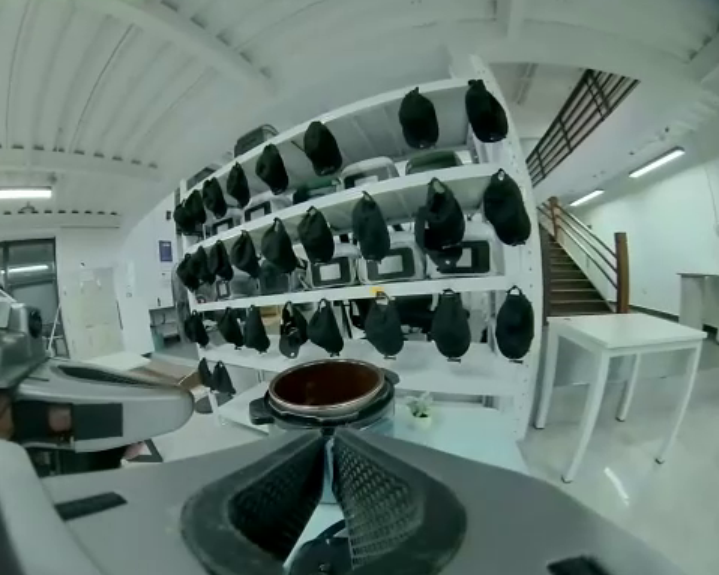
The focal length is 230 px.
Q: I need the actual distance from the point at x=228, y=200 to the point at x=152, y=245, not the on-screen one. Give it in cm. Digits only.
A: 367.5
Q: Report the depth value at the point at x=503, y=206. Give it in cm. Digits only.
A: 70.3
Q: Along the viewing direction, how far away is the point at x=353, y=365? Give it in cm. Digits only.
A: 48.4
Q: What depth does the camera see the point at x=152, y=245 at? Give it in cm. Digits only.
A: 334.3
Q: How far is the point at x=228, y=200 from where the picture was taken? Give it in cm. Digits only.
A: 136.4
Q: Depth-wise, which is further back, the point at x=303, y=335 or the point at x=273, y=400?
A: point at x=303, y=335
